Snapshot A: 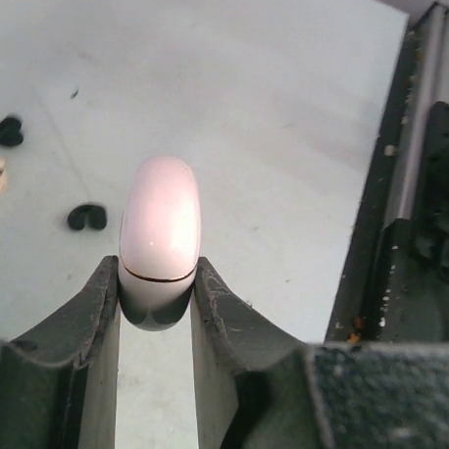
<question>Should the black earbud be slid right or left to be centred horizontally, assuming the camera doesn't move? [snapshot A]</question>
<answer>Right</answer>
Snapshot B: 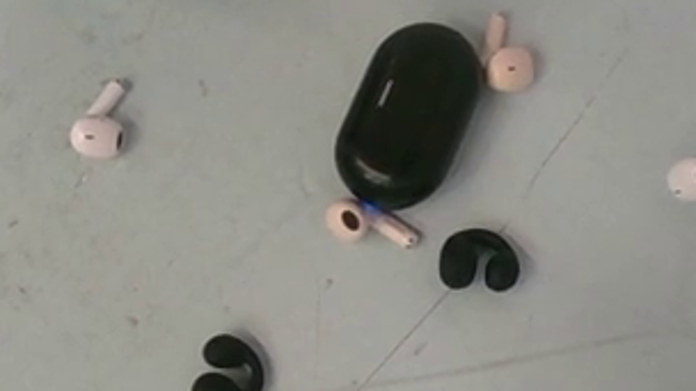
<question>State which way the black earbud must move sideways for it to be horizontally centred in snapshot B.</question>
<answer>Right</answer>
